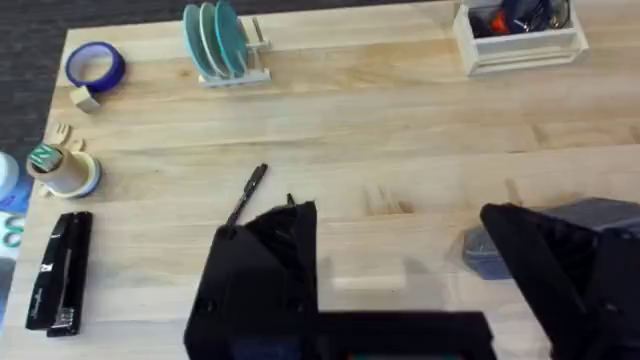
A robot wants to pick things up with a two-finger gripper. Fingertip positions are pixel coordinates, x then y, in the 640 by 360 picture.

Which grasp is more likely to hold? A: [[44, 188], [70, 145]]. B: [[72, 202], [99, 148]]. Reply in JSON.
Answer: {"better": "A", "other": "misses"}

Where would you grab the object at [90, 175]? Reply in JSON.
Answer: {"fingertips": [[42, 193], [71, 140]]}

